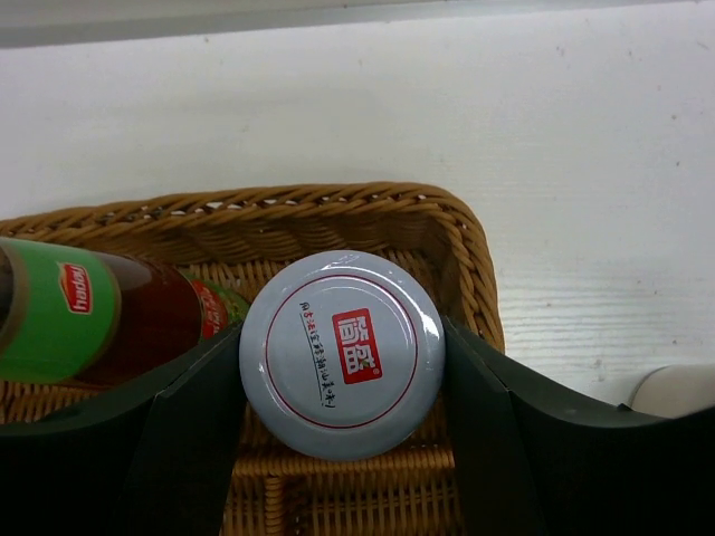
Input: Does the white-lidded jar located at (343,336) or the wicker tray located at (336,203) sit farther from the camera?
Output: wicker tray
Input: How far back from the lens is the spot at (540,381) (m)? A rough figure will do. Just the number.
Output: 0.09
Input: Where along the depth axis is the spot at (272,403), counting from the camera (m)? A rough figure will do. Just the number.
Output: 0.12
Input: Based on this photo, what's the distance between the wicker tray located at (336,203) and the spot at (377,503) (m)? A rough figure will do. Just the number.
Output: 0.16
Input: Under 0.2 meters from the camera, the spot at (525,441)? Yes or no?
Output: yes
Input: From the camera's viewpoint, is the spot at (161,296) closer in than the spot at (377,503)? Yes or no?
Output: yes
Input: Tell me the distance from the viewpoint to the spot at (568,246). Measure in m. A rough figure will do. Just the number.
Output: 0.26
Input: Checking: how far is the spot at (568,246) from the white-lidded jar located at (343,336) (m)? A rough figure will do. Just the number.
Output: 0.19
